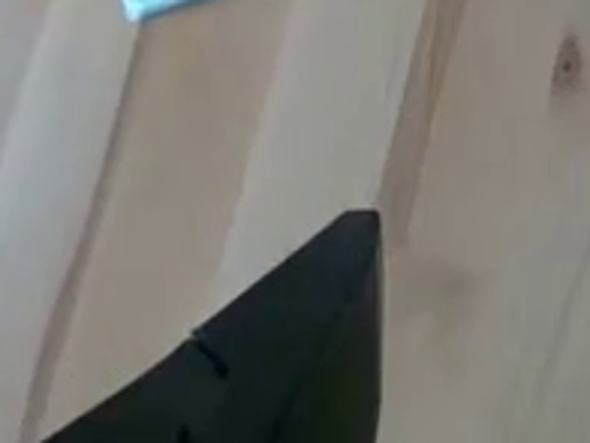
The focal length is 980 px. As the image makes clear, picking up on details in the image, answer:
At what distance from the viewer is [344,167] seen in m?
0.30

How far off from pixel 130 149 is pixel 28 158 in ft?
0.12

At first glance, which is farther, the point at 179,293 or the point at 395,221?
the point at 179,293

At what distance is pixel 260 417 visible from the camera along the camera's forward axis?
2.68 inches

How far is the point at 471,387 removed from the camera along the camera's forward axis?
28.5 centimetres

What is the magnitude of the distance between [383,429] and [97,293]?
102 mm

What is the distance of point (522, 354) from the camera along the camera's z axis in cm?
28.1

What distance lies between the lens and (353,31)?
1.013ft

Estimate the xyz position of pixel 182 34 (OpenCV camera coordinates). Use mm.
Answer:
(-37, -63, 328)

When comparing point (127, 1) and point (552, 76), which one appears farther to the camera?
point (127, 1)

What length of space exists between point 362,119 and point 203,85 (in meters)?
0.06

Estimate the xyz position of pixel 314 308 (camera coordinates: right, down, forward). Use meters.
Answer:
(0.002, 0.007, 0.087)

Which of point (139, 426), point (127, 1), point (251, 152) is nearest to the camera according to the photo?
point (139, 426)

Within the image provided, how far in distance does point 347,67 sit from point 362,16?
0.057 ft

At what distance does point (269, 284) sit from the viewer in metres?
0.09

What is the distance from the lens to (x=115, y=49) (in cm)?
33.6

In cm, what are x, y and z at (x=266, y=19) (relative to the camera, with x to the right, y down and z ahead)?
(-0.9, -6.6, 31.9)

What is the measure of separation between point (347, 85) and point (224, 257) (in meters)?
0.07

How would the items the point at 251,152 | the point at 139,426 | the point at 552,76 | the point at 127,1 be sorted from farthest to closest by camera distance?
the point at 127,1
the point at 251,152
the point at 552,76
the point at 139,426

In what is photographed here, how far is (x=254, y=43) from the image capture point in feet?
1.05

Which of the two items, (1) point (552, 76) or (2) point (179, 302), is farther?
(2) point (179, 302)

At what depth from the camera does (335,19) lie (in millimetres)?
311

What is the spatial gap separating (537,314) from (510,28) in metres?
0.09
